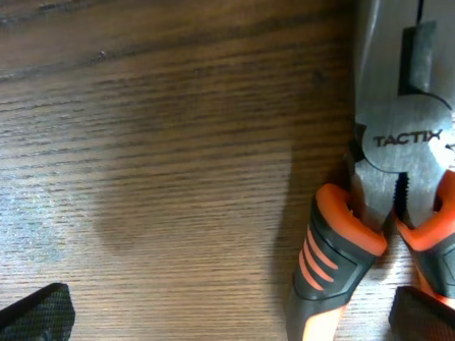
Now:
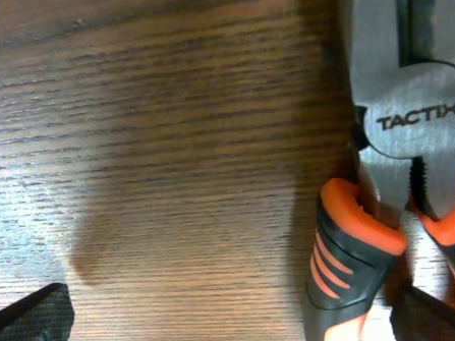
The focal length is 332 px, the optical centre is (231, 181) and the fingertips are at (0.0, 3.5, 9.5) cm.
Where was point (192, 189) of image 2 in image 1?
[200, 196]
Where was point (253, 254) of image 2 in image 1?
[254, 253]
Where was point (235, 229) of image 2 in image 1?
[238, 231]
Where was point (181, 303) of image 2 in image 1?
[188, 298]
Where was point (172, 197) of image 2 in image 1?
[182, 203]
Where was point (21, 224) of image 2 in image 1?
[45, 226]
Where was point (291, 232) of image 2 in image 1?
[288, 234]
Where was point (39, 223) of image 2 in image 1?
[61, 225]
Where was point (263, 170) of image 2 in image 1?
[262, 179]
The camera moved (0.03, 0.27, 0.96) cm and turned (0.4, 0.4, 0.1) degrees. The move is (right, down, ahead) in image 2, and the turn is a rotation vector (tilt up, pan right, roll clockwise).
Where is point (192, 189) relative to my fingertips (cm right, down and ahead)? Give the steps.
Match in image 1: (200, 196)
Lens distortion: small
With the camera's turn undone = (200, 196) rotated by (-0.4, -0.4, -0.1) degrees = (198, 198)
Parallax in y = 198 - 189 = 9 px, too small to triangulate
Estimated depth: about 8.0 cm
Right of the camera = (x - centre x) * depth / focal length = (192 - 231) * 8.0 / 332 = -0.9 cm
Down from the camera = (y - centre y) * depth / focal length = (189 - 181) * 8.0 / 332 = 0.2 cm
Offset = (right, down, depth) - fingertips = (-0.9, 0.2, 8.0) - (0.0, 3.5, 9.5) = (-0.9, -3.3, -1.5) cm
Is that point where the fingertips would close? no
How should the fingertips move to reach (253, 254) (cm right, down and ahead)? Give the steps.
Match in image 1: (254, 253)
Lens distortion: small
With the camera's turn undone = (254, 253) rotated by (-0.4, -0.4, -0.1) degrees = (252, 255)
Parallax in x = 252 - 253 = -1 px, too small to triangulate
Estimated depth: about 9.1 cm
Right of the camera = (x - centre x) * depth / focal length = (253 - 231) * 9.1 / 332 = 0.6 cm
Down from the camera = (y - centre y) * depth / focal length = (254 - 181) * 9.1 / 332 = 2.0 cm
Offset = (right, down, depth) - fingertips = (0.6, 2.0, 9.1) - (0.0, 3.5, 9.5) = (0.6, -1.5, -0.4) cm
Is that point where the fingertips would close? maybe
